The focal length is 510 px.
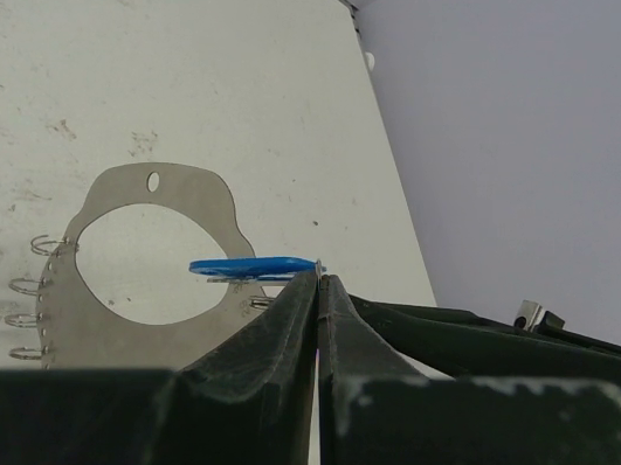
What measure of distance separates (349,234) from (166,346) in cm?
32.4

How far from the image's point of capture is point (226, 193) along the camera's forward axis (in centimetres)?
48.2

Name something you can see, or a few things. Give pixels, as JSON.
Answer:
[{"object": "keyring", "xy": [26, 286]}, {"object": "blue-tagged key", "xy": [253, 266]}]

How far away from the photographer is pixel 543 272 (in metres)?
0.786

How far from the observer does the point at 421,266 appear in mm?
814

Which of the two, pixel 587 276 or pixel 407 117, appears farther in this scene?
pixel 407 117

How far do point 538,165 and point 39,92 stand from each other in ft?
2.320

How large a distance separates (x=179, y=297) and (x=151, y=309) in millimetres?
28

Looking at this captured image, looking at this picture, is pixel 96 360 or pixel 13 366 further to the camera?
pixel 96 360

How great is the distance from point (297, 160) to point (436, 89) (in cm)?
41.4

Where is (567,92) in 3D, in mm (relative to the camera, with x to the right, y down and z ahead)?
(406, -220, 771)

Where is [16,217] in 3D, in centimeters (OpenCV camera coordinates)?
(-18.1, -0.9, 32.0)

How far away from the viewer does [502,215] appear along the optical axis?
0.824 meters

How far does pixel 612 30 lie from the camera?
2.418 ft

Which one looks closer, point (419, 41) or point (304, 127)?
point (304, 127)

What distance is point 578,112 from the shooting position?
76.2 cm

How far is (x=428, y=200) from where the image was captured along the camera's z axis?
89.7 centimetres

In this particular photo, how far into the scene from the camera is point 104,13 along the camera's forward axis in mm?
430
